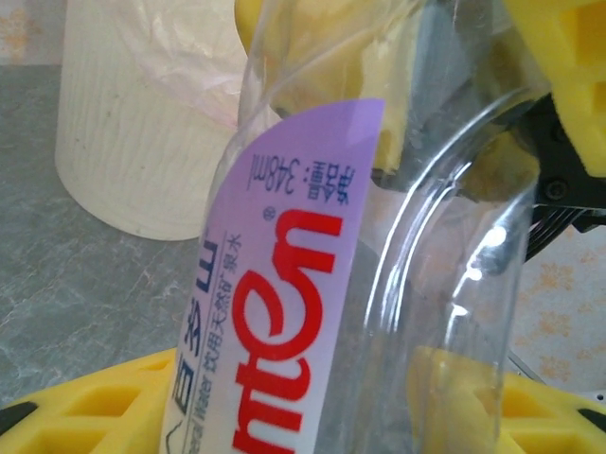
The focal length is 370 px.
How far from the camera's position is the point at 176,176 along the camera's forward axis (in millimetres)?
352

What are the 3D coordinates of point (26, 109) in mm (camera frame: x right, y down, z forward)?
(-329, -144, 447)

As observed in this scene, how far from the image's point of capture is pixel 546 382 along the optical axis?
674 mm

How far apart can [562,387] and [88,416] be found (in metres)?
0.83

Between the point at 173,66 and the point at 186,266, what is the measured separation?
22.9cm

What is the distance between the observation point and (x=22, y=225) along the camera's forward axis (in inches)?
13.95

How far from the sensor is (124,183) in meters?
0.36

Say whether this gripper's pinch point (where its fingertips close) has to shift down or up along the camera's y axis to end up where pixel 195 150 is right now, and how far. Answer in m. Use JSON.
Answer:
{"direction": "up", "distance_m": 0.103}

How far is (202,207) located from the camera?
1.331 feet

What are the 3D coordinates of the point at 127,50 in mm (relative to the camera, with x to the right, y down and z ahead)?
(-126, -131, 273)

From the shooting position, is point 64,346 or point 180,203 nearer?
point 64,346

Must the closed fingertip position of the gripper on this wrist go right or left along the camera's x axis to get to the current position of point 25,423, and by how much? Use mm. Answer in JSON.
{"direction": "left", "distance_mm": 44}

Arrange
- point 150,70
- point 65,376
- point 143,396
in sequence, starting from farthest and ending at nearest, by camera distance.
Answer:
point 65,376, point 150,70, point 143,396

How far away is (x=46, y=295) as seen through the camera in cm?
32.6

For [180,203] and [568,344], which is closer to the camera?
[180,203]

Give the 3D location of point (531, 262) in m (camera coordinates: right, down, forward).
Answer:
(0.390, 0.058, 0.617)

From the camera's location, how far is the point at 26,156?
406mm

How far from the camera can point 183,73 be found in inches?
10.68

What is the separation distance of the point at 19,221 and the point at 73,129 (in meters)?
0.10

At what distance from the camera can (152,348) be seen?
0.35m

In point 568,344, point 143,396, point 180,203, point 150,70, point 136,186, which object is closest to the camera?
point 143,396

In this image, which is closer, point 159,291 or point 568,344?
point 159,291

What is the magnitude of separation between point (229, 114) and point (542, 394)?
0.935 feet

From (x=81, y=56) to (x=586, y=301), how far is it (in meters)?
0.76

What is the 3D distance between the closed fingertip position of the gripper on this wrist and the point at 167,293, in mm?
331

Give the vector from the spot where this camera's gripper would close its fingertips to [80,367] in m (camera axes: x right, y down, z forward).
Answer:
(-0.181, 0.081, 0.211)

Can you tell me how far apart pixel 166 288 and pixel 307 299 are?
37.6 centimetres
